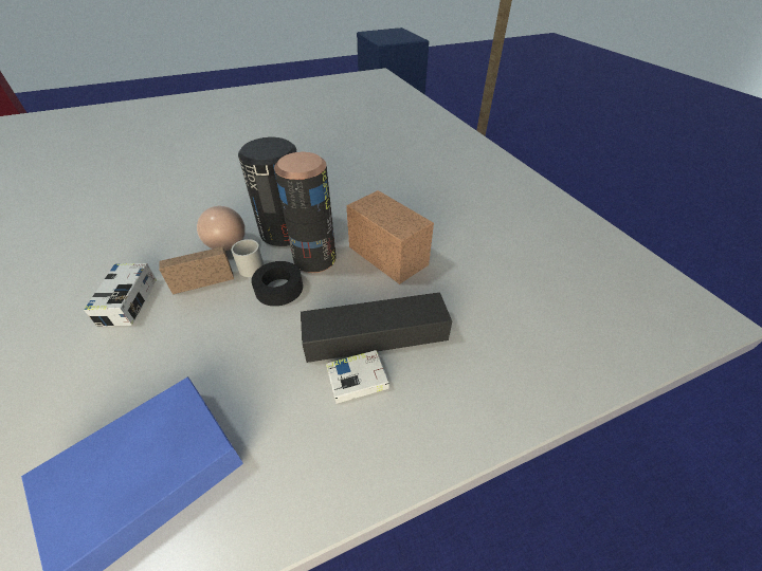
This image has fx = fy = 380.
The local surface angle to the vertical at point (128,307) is 1 deg.
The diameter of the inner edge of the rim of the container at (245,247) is 28 millimetres.
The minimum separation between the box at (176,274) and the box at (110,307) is 23 millimetres.
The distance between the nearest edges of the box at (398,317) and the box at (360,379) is 5 millimetres.
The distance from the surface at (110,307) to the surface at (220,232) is 139 millimetres.
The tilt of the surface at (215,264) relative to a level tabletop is 90 deg.
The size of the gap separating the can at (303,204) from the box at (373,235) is 23 millimetres.
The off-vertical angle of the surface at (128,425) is 90 deg.
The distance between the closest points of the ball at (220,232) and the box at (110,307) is 65 millimetres.
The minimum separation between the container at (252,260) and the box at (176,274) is 7 millimetres.
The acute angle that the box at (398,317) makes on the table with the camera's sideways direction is 11 deg.
